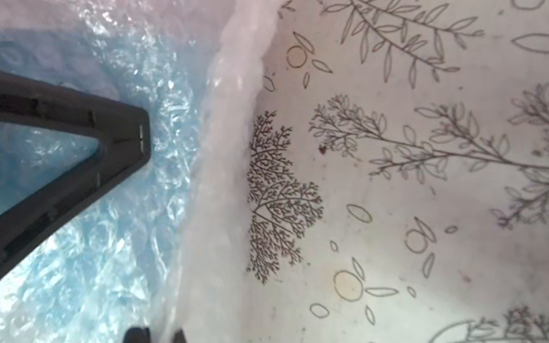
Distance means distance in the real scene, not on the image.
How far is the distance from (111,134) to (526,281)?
0.11m

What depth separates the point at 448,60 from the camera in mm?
138

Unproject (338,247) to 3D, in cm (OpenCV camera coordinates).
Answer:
(1.9, 2.2, 15.9)

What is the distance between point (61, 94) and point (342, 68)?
0.09 m

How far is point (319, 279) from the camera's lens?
0.16 meters

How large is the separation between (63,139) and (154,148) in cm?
2.9

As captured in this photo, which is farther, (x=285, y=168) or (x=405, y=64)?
(x=285, y=168)

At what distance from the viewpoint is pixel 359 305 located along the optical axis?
158mm

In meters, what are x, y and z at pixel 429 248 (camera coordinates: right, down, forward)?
(0.042, 0.019, 0.147)

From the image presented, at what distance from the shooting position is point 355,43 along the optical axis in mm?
149

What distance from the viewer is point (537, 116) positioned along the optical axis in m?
0.13

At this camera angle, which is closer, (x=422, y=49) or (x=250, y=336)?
(x=422, y=49)

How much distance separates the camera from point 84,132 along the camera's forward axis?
0.11 meters

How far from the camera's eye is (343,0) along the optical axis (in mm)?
149

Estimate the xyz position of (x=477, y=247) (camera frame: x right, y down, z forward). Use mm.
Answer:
(52, 18, 142)

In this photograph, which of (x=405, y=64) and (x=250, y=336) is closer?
(x=405, y=64)

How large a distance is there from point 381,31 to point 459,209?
0.05m

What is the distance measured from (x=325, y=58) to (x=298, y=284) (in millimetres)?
74

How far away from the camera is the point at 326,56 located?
15.4 cm

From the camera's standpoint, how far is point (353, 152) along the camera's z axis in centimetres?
15.3

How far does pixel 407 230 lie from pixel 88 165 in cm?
9.6
